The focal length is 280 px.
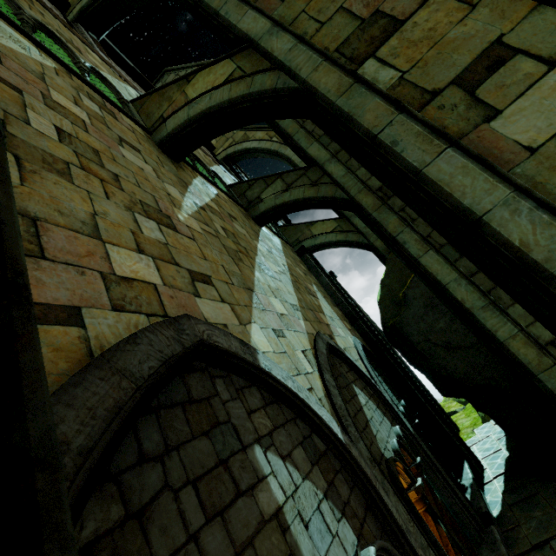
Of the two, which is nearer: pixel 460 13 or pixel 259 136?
pixel 460 13

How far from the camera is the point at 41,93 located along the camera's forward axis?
3490mm

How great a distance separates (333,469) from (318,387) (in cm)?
119

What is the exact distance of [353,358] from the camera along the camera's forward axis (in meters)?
7.48

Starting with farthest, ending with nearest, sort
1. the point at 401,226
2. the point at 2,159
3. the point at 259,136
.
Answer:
the point at 259,136, the point at 401,226, the point at 2,159

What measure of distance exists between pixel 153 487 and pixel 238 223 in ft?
21.8

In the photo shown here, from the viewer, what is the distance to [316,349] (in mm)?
5160

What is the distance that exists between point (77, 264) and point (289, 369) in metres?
2.71

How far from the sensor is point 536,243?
288 centimetres

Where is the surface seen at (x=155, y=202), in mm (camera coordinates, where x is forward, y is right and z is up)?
(4012, -1761, 1084)

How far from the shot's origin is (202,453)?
1.87 meters

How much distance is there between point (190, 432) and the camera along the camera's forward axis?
1.91 m

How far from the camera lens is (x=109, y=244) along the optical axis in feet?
8.25

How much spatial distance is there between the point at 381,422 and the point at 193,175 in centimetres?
723

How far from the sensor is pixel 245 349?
3.02 metres

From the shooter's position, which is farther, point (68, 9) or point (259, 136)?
point (259, 136)

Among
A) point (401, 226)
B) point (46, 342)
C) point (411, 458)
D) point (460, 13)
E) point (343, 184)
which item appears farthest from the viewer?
point (343, 184)

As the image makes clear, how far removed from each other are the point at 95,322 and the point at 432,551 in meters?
4.42

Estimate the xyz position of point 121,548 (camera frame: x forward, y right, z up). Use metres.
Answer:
(1.22, -0.69, -1.18)

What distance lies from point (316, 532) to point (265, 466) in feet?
2.11

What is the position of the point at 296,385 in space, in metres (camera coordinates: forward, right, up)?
(3.43, 0.23, -1.32)

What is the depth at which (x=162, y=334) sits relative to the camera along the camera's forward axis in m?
2.15

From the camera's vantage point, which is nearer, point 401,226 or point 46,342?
point 46,342
